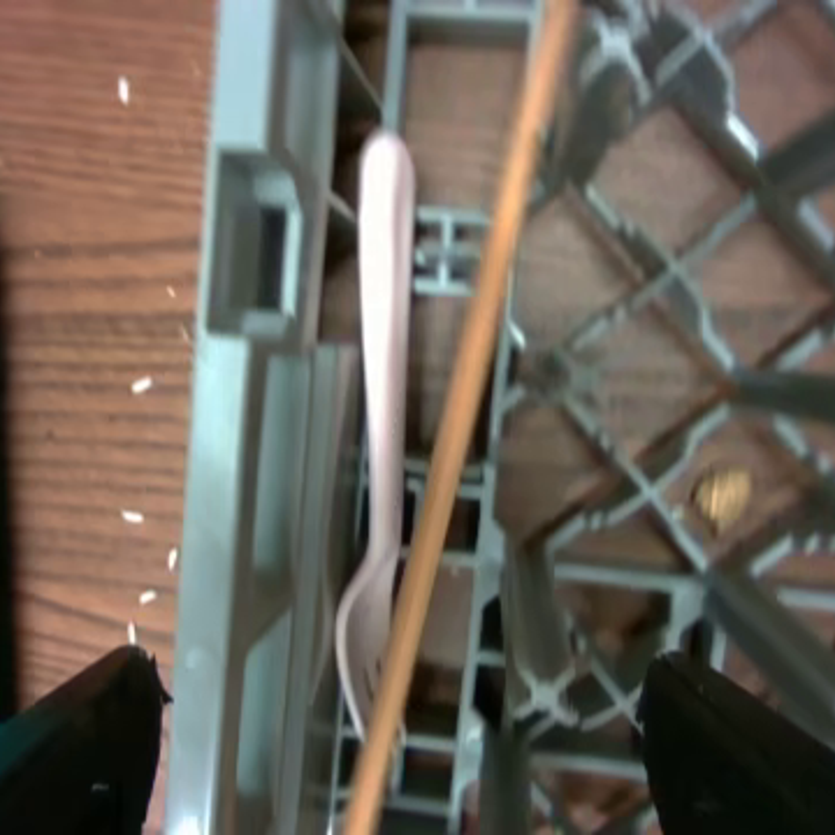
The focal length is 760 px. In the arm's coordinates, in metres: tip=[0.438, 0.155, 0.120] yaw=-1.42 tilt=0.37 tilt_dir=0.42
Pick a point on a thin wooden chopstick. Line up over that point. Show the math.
Thin wooden chopstick: pixel (516, 161)
Where the gripper would land: (443, 512)
Gap right in the image ≈ 0.018 m
Gap up in the image ≈ 0.092 m
Image right, in the arm's axes = (cos(yaw), sin(yaw)) = (cos(-1.42), sin(-1.42)) = (0.150, -0.989)
Image up, in the arm's axes = (-sin(yaw), cos(yaw)) = (0.989, 0.150)
Move = gap right × image right + gap up × image up = 0.018 × (0.150, -0.989) + 0.092 × (0.989, 0.150) = (0.094, -0.004) m
Target = tip + move = (0.438, 0.155) + (0.094, -0.004) = (0.532, 0.151) m
Length of the move = √(0.094² + (-0.004)²) = 0.094 m
Lined up already (within 0.02 m)? 0.094 ≥ 0.02, so no
